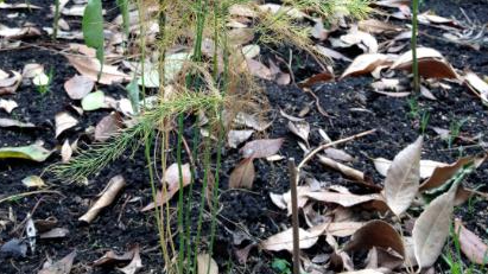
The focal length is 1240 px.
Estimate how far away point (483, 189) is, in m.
1.71
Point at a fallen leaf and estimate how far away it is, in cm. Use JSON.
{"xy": [13, 153], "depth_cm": 180.1}
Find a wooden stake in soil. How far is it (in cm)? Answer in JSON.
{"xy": [295, 225], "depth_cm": 142.7}
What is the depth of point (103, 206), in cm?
168.4
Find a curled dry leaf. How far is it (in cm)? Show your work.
Location: (433, 229)
Opposite edges: (419, 268), (454, 185)
Apparent size = √((454 − 419)² + (268 − 185)²) = 90 px
True size ≈ 11.4 cm
Depth = focal length × true size / apparent size = 1240 × 11.4 / 90 = 157.1 cm
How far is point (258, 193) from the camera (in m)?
1.70
